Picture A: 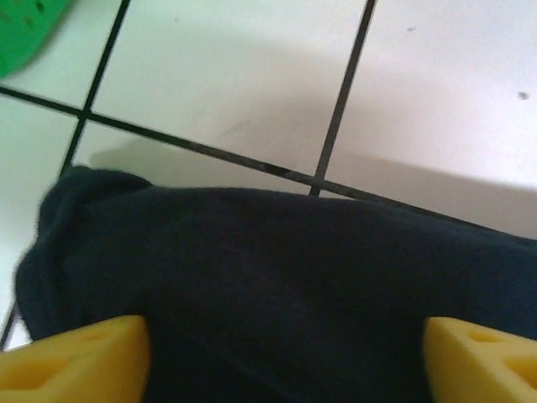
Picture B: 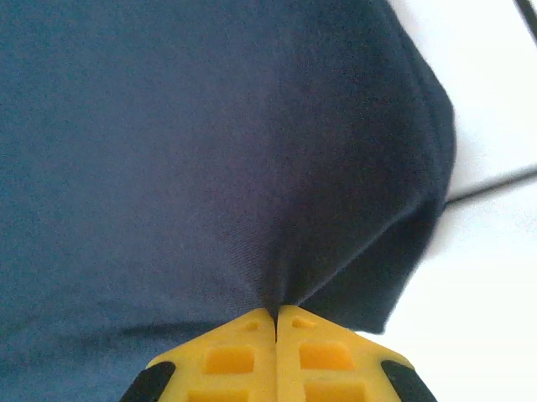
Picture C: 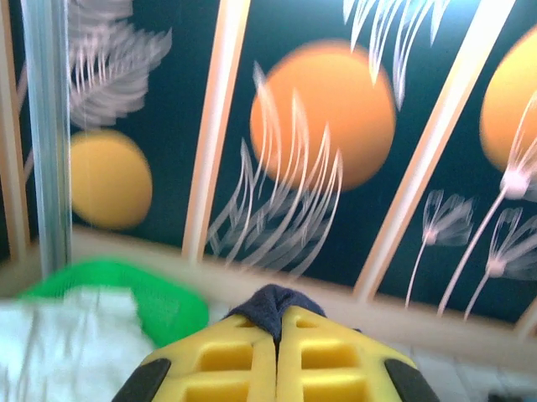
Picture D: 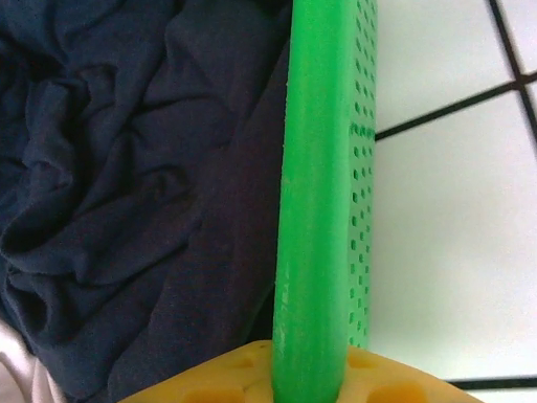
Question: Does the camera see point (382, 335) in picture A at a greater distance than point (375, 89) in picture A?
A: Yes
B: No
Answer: B

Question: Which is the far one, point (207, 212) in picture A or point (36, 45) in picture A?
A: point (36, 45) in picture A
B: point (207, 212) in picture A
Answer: A

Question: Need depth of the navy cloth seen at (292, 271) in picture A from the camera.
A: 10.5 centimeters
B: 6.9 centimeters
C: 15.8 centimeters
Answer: A

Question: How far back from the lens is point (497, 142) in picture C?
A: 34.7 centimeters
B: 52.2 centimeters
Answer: B

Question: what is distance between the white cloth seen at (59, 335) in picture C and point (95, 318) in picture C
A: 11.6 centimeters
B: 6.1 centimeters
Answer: B

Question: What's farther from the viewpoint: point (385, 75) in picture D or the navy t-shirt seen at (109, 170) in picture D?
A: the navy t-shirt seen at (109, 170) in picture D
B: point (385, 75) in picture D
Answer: A

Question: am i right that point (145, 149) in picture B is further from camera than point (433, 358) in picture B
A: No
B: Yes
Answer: B

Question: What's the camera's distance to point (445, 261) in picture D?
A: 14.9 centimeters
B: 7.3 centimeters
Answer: A

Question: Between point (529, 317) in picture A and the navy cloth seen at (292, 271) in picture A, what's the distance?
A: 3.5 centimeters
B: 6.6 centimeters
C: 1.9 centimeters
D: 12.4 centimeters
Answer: B

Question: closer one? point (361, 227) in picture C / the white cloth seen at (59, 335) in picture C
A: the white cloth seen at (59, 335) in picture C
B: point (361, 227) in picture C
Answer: A

